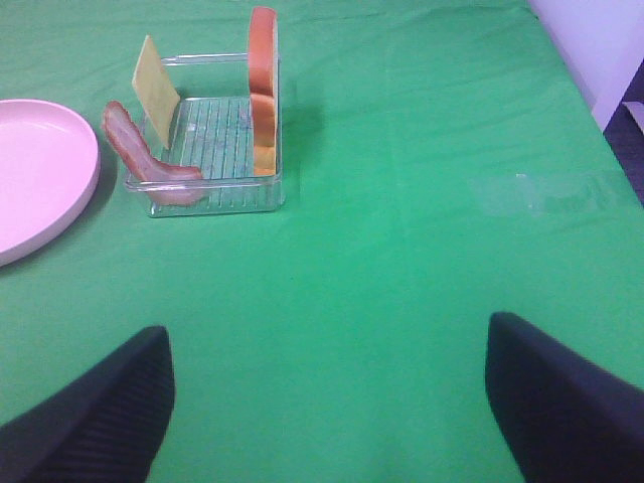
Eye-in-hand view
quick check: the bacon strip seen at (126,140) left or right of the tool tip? Left
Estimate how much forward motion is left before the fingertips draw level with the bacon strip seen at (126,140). About 33 cm
